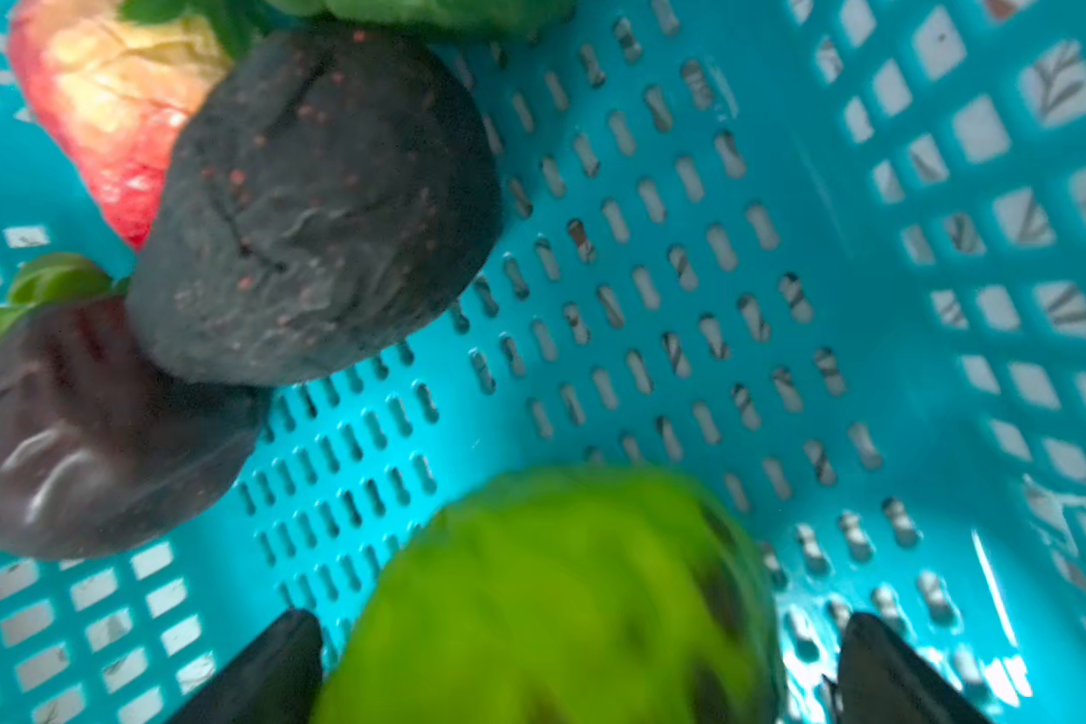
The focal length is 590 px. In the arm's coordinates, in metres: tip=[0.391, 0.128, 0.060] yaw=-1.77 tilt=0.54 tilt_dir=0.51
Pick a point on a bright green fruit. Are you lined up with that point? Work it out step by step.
Bright green fruit: at (547, 665)
Spot straight below the gripper: (575, 647)
Gap right in the picture ≈ 0.004 m
Gap up in the picture ≈ 0.011 m (measured parallel to the ground, though from here the point appears below the landing spot)
Picture right, in the arm's axes = (cos(yaw), sin(yaw)) = (cos(-1.77), sin(-1.77)) = (-0.198, -0.980)
Picture up, in the arm's axes = (-sin(yaw), cos(yaw)) = (0.980, -0.198)
Move = gap right × picture right + gap up × picture up = 0.004 × (-0.198, -0.980) + 0.011 × (0.980, -0.198) = (0.010, -0.006) m
New position = tip + move = (0.391, 0.128) + (0.010, -0.006) = (0.401, 0.122) m
Length of the move = √(0.010² + (-0.006)²) = 0.012 m
Lined up (within 0.02 m)? 0.012 < 0.02, so yes
